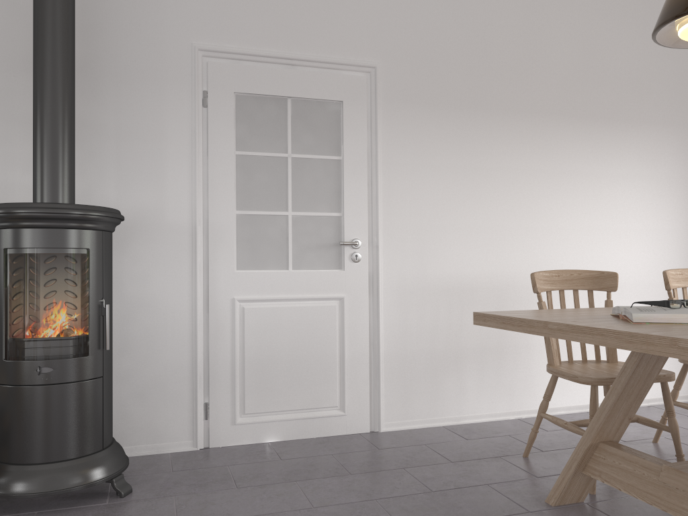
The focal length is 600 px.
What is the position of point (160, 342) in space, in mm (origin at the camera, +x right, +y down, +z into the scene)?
(-921, 424, 2997)

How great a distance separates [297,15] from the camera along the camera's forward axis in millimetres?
3251

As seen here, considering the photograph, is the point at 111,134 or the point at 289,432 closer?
the point at 111,134

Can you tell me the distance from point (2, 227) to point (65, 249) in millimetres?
248

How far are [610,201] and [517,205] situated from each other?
27.6 inches

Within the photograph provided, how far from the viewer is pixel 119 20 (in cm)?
297

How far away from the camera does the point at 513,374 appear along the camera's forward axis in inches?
142

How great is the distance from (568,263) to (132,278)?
8.49 ft

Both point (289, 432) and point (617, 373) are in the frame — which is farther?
point (289, 432)

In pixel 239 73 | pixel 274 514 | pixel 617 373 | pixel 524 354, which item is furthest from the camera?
pixel 524 354

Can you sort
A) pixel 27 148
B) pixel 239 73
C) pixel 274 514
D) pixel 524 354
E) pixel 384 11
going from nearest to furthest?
pixel 274 514 < pixel 27 148 < pixel 239 73 < pixel 384 11 < pixel 524 354

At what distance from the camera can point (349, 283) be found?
331 centimetres

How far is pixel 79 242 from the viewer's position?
2372 mm

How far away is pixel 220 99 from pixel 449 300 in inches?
67.0

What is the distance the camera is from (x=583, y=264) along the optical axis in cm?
379

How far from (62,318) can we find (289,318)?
1198 millimetres

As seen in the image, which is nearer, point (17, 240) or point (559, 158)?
point (17, 240)

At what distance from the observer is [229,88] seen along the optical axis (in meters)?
3.13

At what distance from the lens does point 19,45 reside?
9.29 ft

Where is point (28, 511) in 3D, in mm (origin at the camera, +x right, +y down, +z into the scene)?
(-1202, 966, 2270)

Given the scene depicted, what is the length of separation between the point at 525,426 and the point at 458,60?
2.18 meters

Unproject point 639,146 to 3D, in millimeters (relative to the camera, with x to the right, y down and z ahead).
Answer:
(1955, -741, 3945)

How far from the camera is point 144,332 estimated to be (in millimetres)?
2976
